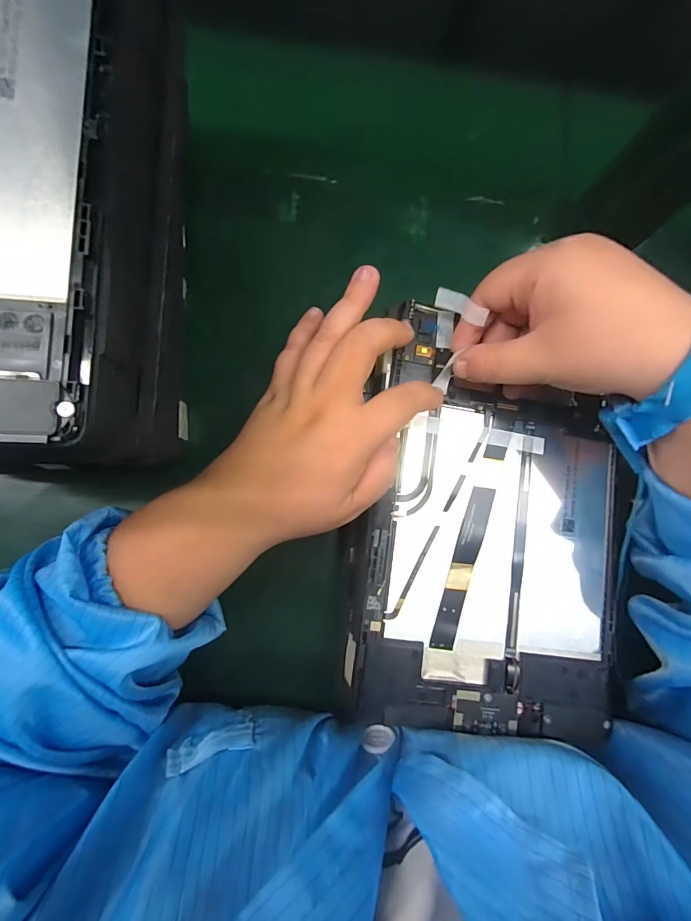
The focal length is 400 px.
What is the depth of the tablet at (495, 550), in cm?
23.3
